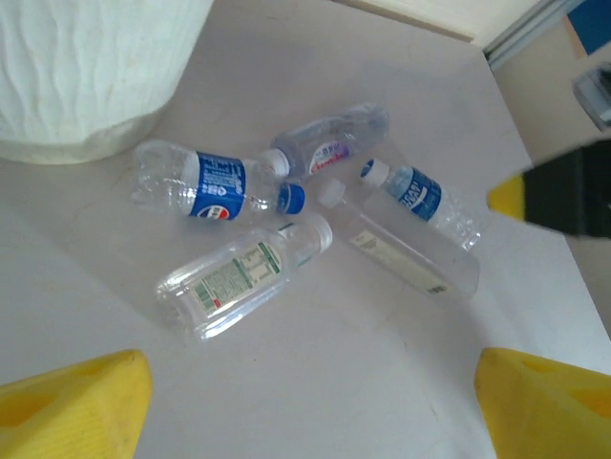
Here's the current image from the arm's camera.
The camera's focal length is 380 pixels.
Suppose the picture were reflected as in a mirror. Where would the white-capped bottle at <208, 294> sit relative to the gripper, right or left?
right
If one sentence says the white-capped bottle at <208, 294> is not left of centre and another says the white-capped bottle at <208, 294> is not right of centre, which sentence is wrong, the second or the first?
the first
